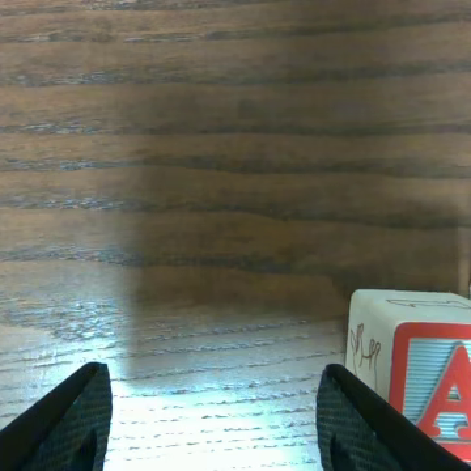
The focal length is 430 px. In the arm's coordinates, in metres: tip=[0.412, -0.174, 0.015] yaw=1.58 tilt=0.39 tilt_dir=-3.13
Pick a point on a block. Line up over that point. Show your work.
Block: pixel (449, 380)
Going straight down, the gripper lands at: (206, 351)
Error right in the picture ~ 0.051 m
Error up in the picture ~ 0.006 m (as if seen from straight overhead; perspective puts the point's pixel below the landing spot)
Picture right, in the arm's axes = (cos(yaw), sin(yaw)) = (cos(1.58), sin(1.58)) = (-0.009, 1.000)
Picture up, in the arm's axes = (-sin(yaw), cos(yaw)) = (-1.000, -0.009)
Move = error right * picture right + error up * picture up = 0.051 * (-0.009, 1.000) + 0.006 * (-1.000, -0.009) = (-0.006, 0.051) m
Goal = tip + move = (0.412, -0.174) + (-0.006, 0.051) = (0.406, -0.123) m
Distance to move = sqrt((-0.006)**2 + 0.051**2) = 0.051 m
Lined up before the move (within 0.02 m)? 0.051 >= 0.02, so no
